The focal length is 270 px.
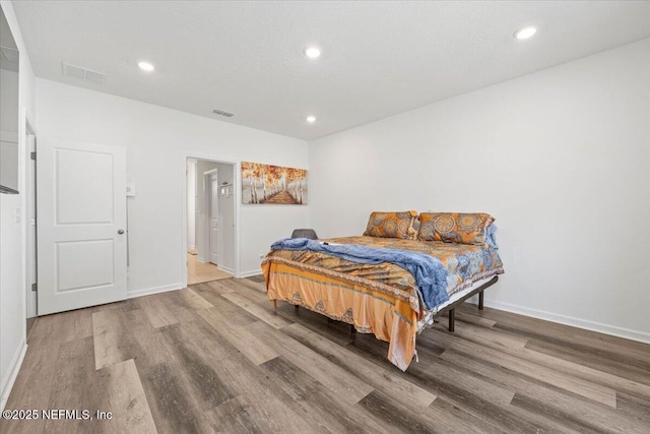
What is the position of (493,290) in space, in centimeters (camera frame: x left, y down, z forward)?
(-203, 88, 324)

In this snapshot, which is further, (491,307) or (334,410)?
(491,307)

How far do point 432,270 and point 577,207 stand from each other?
1971 mm

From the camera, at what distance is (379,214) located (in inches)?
158

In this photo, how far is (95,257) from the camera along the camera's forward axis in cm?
324

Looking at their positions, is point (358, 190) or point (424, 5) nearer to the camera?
point (424, 5)

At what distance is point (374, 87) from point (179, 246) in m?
3.49

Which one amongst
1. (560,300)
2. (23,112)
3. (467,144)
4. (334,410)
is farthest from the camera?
(467,144)

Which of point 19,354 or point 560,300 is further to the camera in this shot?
point 560,300

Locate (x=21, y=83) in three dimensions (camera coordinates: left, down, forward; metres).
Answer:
(2.54, -1.12, 2.25)

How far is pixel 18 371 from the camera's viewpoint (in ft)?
6.24

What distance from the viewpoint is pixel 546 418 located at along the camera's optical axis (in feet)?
4.98

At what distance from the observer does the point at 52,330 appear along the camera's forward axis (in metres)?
2.57

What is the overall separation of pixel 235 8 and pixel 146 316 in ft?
10.1

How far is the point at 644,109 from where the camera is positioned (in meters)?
2.38

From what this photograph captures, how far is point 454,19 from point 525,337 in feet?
9.21

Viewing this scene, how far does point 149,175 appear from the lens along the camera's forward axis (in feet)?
12.3

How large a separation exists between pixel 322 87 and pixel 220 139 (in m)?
2.08

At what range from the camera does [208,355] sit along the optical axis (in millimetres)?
2146

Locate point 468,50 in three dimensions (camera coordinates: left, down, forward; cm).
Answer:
(-134, -155, 251)

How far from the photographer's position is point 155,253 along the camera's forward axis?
3791 mm

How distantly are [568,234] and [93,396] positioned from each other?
13.7 feet

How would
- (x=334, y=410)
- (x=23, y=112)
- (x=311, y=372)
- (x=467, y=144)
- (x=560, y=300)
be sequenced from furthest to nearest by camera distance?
1. (x=467, y=144)
2. (x=560, y=300)
3. (x=23, y=112)
4. (x=311, y=372)
5. (x=334, y=410)
